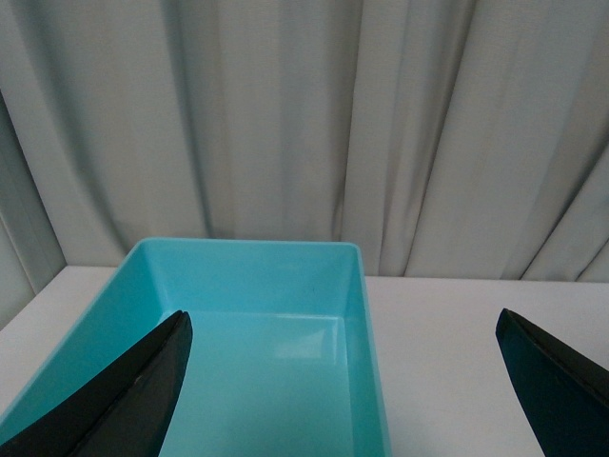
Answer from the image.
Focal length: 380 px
Input: What is the current distance between the fingertips and the teal bin at (366, 363)?
Output: 20.4 centimetres.
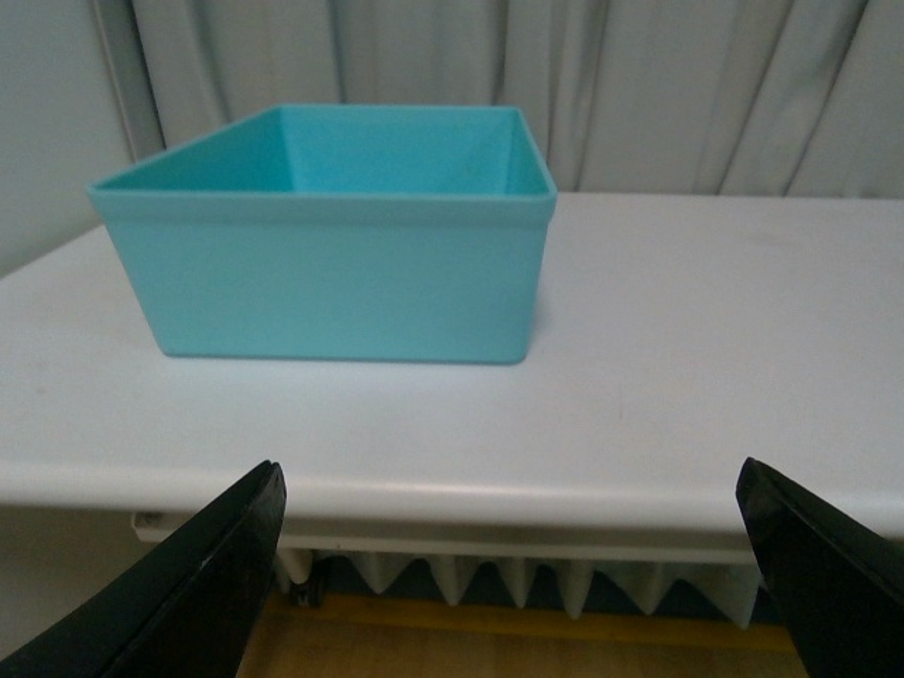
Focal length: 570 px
Input: What is the current distance between the fingertips and the bin at (341, 270)?
Output: 24.2 centimetres.
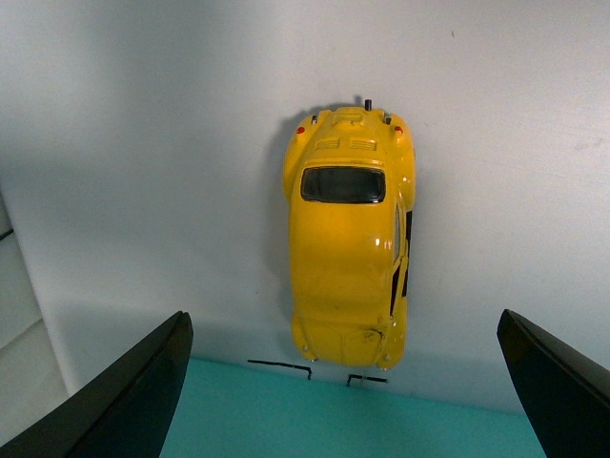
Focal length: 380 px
Input: What is the current distance between the fingertips and the yellow beetle toy?
Output: 2.2 centimetres.
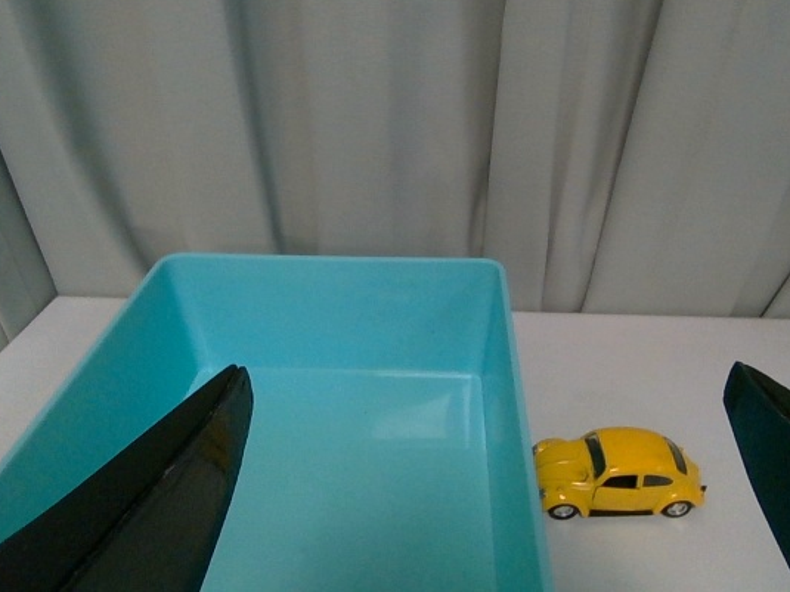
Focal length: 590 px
Input: What is the current distance between the fingertips and the yellow beetle toy?
Output: 28.0 centimetres.
